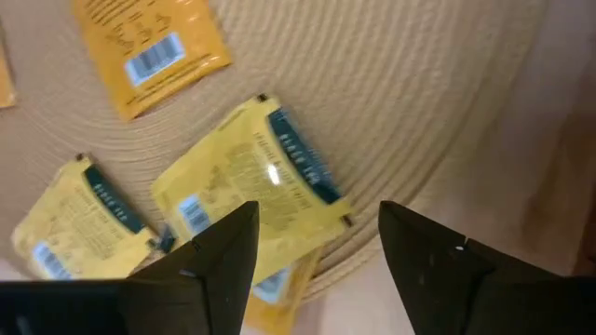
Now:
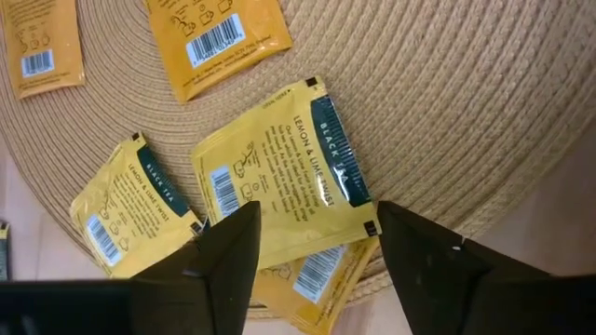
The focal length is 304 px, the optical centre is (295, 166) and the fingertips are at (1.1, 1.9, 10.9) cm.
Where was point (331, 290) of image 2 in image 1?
[287, 290]
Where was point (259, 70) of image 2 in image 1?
[202, 86]
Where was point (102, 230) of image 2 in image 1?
[52, 256]
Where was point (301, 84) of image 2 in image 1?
[253, 101]
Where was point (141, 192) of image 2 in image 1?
[90, 213]
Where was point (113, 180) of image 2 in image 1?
[59, 204]
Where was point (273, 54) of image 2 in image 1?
[214, 70]
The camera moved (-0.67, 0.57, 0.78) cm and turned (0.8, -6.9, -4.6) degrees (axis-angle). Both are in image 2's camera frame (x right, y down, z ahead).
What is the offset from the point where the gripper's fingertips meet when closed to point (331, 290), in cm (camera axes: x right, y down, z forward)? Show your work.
In image 1: (287, 290)
Lens distortion: small
With the camera's turn undone = (287, 290) rotated by (-0.8, 6.9, 4.6) degrees = (314, 296)
Shift in x = 314 - 331 = -17 px
Pixels from centre = 314 - 295 = 19 px
Depth = (focal length * move right - pixels from centre * move ahead) / shift = (304 * (-0.67) - 19 * 0.78) / (-17) = (-203.68 - 14.82) / (-17) = -218.5 / (-17) = 12.9 cm
Right of the camera = (x - centre x) * depth / focal length = (331 - 295) * 12.9 / 304 = 1.5 cm
Down from the camera = (y - centre y) * depth / focal length = (290 - 166) * 12.9 / 304 = 5.3 cm
From the fingertips = (right, down, depth) - fingertips = (1.5, 5.3, 12.9) - (1.1, 1.9, 10.9) = (0.4, 3.4, 2.0) cm
Between the fingers? no
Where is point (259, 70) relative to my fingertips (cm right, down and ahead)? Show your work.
In image 1: (202, 86)
Lens distortion: small
With the camera's turn undone = (202, 86) rotated by (-0.8, 6.9, 4.6) degrees = (247, 87)
Shift in y = 87 - 70 = 17 px
Pixels from centre = 87 - 166 = -79 px
Depth = (focal length * move down - pixels from centre * move ahead) / shift = (304 * 0.57 - (-79) * 0.78) / 17 = (173.28 - (-61.62)) / 17 = 234.9 / 17 = 13.8 cm
Right of the camera = (x - centre x) * depth / focal length = (259 - 295) * 13.8 / 304 = -1.6 cm
Down from the camera = (y - centre y) * depth / focal length = (70 - 166) * 13.8 / 304 = -4.4 cm
From the fingertips = (right, down, depth) - fingertips = (-1.6, -4.4, 13.8) - (1.1, 1.9, 10.9) = (-2.7, -6.3, 2.9) cm
Between the fingers? no
